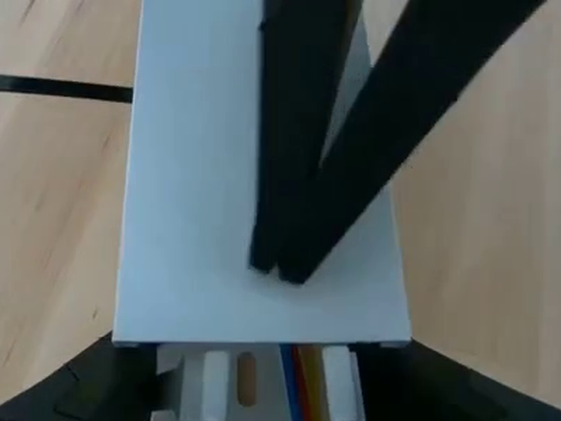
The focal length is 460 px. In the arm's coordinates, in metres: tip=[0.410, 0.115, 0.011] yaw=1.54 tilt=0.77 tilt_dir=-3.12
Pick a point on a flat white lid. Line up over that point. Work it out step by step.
Flat white lid: pixel (225, 211)
Spot straight below the gripper: (256, 336)
Offset right in the picture ≈ -0.007 m
Offset up in the picture ≈ 0.018 m
Picture right, in the arm's axes = (cos(yaw), sin(yaw)) = (cos(1.54), sin(1.54)) = (0.031, 1.000)
Picture up, in the arm's axes = (-sin(yaw), cos(yaw)) = (-1.000, 0.031)
Move = offset right × picture right + offset up × picture up = -0.007 × (0.031, 1.000) + 0.018 × (-1.000, 0.031) = (-0.018, -0.006) m
New position = tip + move = (0.410, 0.115) + (-0.018, -0.006) = (0.392, 0.109) m
Distance to move = √((-0.018)² + (-0.006)²) = 0.019 m
Lined up already (within 0.02 m)? 0.019 < 0.02, so yes
